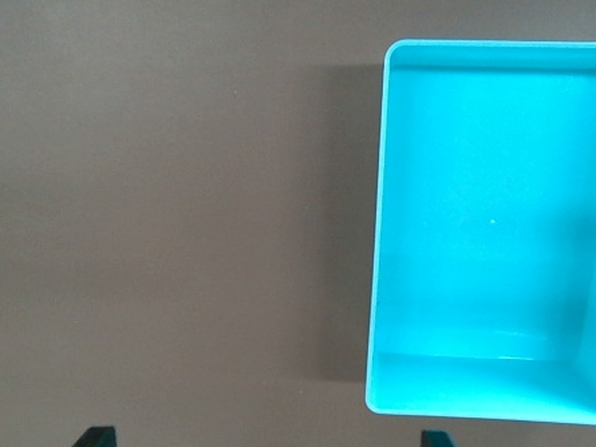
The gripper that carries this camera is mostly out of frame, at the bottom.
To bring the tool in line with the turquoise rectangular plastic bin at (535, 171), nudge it right.
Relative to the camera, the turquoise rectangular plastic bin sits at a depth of 50.1 centimeters.
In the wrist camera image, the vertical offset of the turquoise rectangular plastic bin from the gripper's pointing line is 9.9 centimeters up.
